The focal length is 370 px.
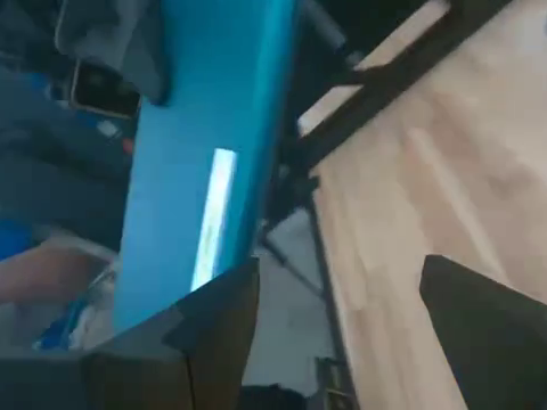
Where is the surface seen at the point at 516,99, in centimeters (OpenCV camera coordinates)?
(28.9, -12.6, 41.3)

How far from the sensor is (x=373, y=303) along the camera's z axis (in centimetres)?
42.4

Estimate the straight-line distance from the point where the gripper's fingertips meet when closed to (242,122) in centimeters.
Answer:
7.3

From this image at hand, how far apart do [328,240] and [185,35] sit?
411 millimetres

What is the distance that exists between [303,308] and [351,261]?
0.095 metres

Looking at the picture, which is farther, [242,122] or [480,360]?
[242,122]

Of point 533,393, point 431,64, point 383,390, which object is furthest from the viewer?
point 431,64

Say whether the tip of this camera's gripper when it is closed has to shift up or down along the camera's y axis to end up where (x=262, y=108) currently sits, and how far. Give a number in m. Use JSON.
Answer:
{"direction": "up", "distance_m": 0.055}

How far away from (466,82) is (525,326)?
0.521 m

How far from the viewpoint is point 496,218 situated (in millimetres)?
360

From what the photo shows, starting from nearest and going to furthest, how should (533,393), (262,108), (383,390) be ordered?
(533,393)
(262,108)
(383,390)

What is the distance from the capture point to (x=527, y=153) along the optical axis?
369mm

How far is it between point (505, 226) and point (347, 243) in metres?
0.208

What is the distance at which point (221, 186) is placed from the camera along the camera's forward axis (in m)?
0.154

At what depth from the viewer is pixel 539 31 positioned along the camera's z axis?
17.18 inches

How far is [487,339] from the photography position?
2.82 inches

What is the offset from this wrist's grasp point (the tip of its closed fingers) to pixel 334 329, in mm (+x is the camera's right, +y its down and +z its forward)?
(54, 134, 342)

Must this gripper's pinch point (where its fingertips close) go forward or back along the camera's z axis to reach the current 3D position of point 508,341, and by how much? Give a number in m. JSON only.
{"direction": "back", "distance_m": 0.042}

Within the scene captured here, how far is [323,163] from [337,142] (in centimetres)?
4.5

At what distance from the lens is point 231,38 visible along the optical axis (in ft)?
0.493

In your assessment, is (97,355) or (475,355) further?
(475,355)

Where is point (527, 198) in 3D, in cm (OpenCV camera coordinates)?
(25.2, -0.6, 34.5)

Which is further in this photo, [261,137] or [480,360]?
[261,137]

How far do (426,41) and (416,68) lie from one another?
4.4 cm

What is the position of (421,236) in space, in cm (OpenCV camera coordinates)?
(17.3, 3.7, 41.9)

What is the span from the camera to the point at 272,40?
0.137 metres

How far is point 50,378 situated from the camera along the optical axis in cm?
3.8
